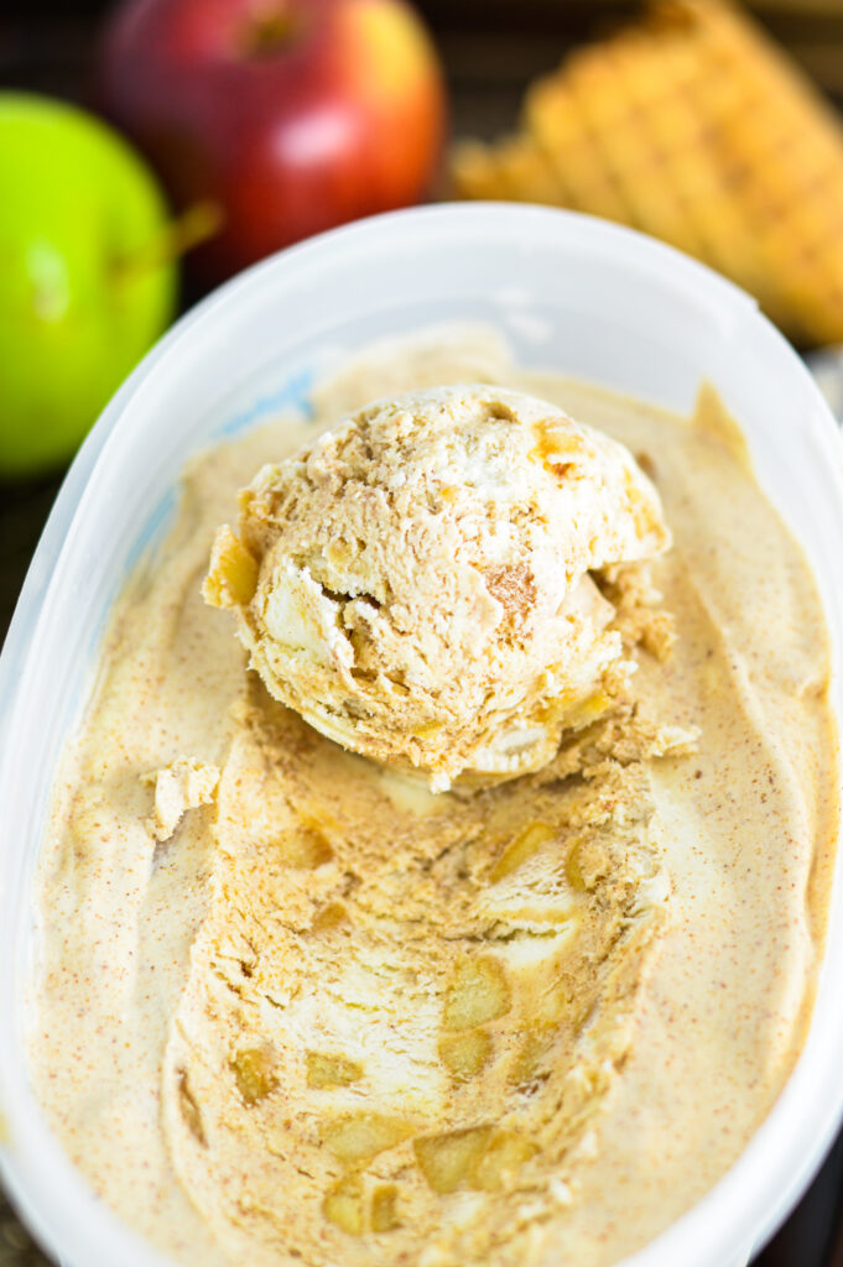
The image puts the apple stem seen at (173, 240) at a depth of 15.0 inches.
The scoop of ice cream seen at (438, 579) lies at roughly 10.7 inches from the camera.
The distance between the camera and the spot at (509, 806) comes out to 11.7 inches.
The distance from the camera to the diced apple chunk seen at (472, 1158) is 10.3 inches.
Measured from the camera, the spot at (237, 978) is 10.9 inches away.
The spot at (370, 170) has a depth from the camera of 15.6 inches.
